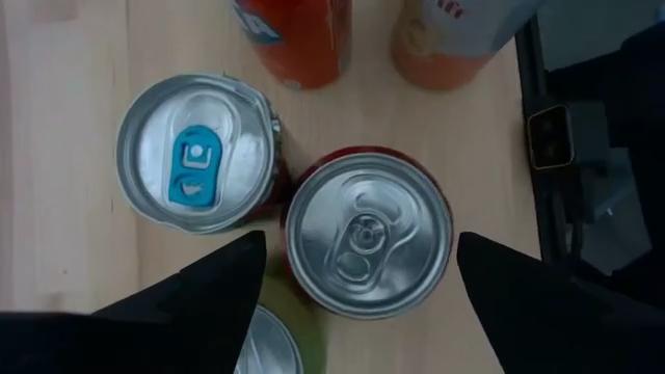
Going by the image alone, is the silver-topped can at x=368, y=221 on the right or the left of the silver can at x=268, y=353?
Right.
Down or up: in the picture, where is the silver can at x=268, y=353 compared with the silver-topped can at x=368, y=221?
Down.
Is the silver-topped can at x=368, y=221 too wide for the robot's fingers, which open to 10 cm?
No.
